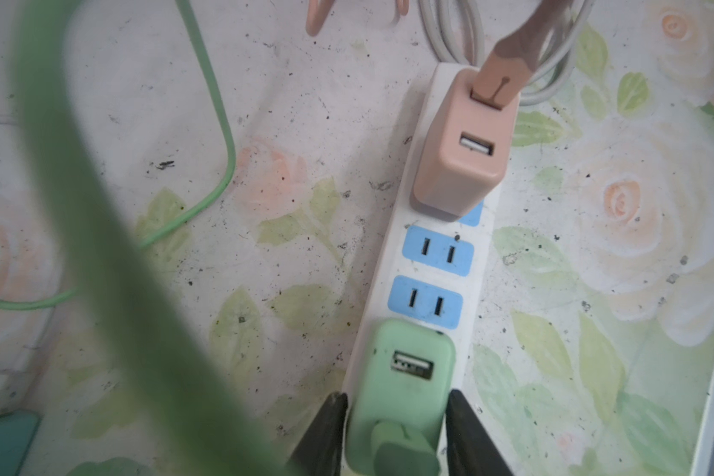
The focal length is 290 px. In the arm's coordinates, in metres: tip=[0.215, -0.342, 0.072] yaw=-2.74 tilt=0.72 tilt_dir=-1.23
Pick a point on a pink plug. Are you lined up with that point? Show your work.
Pink plug: at (457, 163)
Where the gripper would land if it went straight down: (393, 412)
Error right in the picture ≈ 0.021 m
Error up in the picture ≈ 0.075 m
Picture right, in the arm's axes = (cos(yaw), sin(yaw)) = (cos(-2.74), sin(-2.74)) = (-0.920, -0.391)
Picture up, in the arm's axes = (-sin(yaw), cos(yaw)) = (0.391, -0.920)
Move = error right * picture right + error up * picture up = 0.021 * (-0.920, -0.391) + 0.075 * (0.391, -0.920) = (0.010, -0.077) m
Goal = tip + move = (0.215, -0.342) + (0.010, -0.077) = (0.225, -0.419) m
Length of the move = sqrt(0.010^2 + (-0.077)^2) = 0.078 m
Lined up (within 0.02 m)? 0.078 >= 0.02, so no
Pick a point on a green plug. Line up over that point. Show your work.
Green plug: at (404, 376)
Where the gripper would land if it went straight down: (393, 412)
Error right in the picture ≈ 0.002 m
Error up in the picture ≈ 0.012 m
Picture right, in the arm's axes = (cos(yaw), sin(yaw)) = (cos(-2.74), sin(-2.74)) = (-0.920, -0.391)
Picture up, in the arm's axes = (-sin(yaw), cos(yaw)) = (0.391, -0.920)
Move = error right * picture right + error up * picture up = 0.002 * (-0.920, -0.391) + 0.012 * (0.391, -0.920) = (0.003, -0.012) m
Goal = tip + move = (0.215, -0.342) + (0.003, -0.012) = (0.218, -0.354) m
Length of the move = sqrt(0.003^2 + (-0.012)^2) = 0.012 m
Lined up to begin with (within 0.02 m)? 0.012 < 0.02, so yes
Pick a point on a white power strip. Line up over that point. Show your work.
White power strip: at (386, 265)
Where the gripper would land if it went straight down: (393, 412)
Error right in the picture ≈ -0.002 m
Error up in the picture ≈ 0.052 m
Picture right, in the arm's axes = (cos(yaw), sin(yaw)) = (cos(-2.74), sin(-2.74)) = (-0.920, -0.391)
Picture up, in the arm's axes = (-sin(yaw), cos(yaw)) = (0.391, -0.920)
Move = error right * picture right + error up * picture up = -0.002 * (-0.920, -0.391) + 0.052 * (0.391, -0.920) = (0.022, -0.047) m
Goal = tip + move = (0.215, -0.342) + (0.022, -0.047) = (0.237, -0.389) m
Length of the move = sqrt(0.022^2 + (-0.047)^2) = 0.052 m
Lined up to begin with (within 0.02 m)? 0.052 >= 0.02, so no
